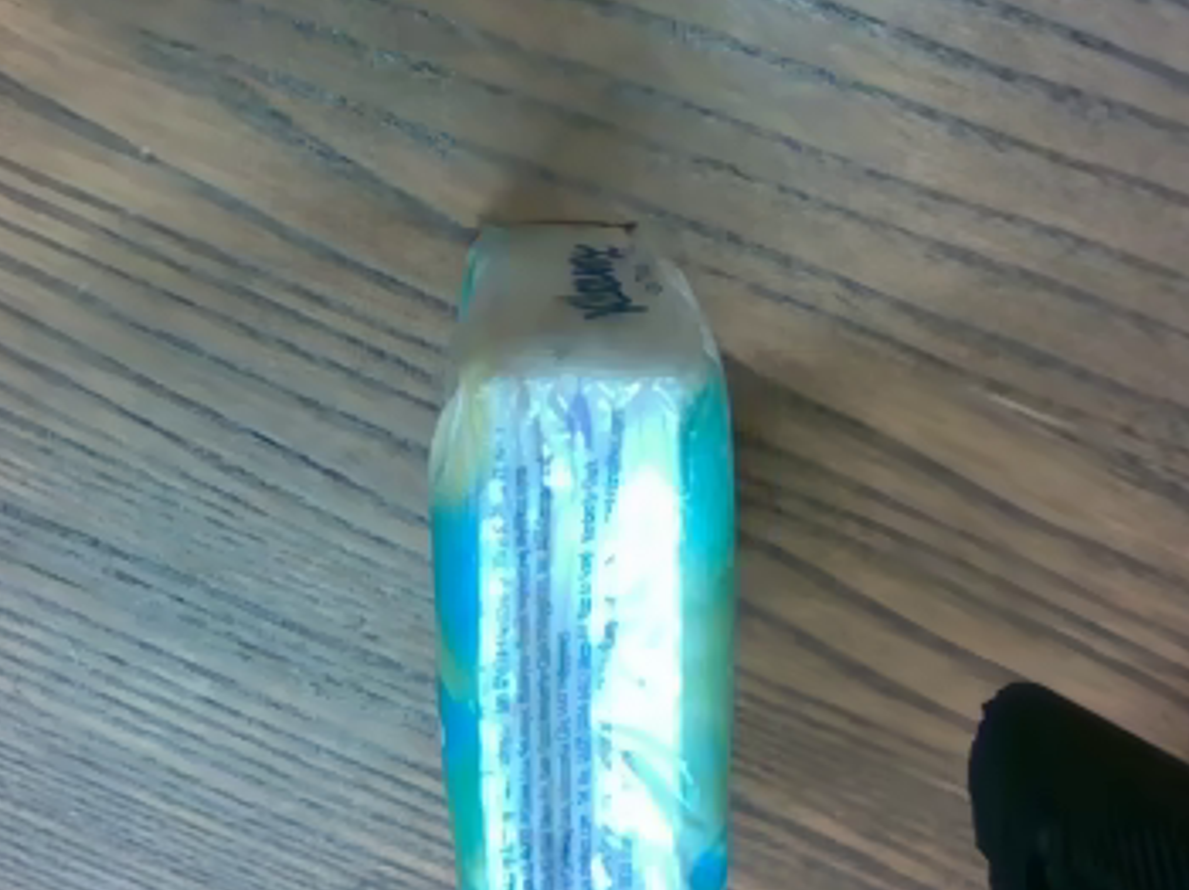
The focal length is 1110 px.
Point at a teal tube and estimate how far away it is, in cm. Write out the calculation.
Location: (589, 613)
Edge pixels: (436, 585), (735, 585)
Span in pixels = 735 − 436 = 299 px
Physical span ≈ 2.8 cm
Depth = focal length × physical span ÷ span in pixels = 1110 × 2.8 ÷ 299 = 10.4 cm
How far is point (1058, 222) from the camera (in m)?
0.140
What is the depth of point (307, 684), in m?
0.171
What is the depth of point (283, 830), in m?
0.179
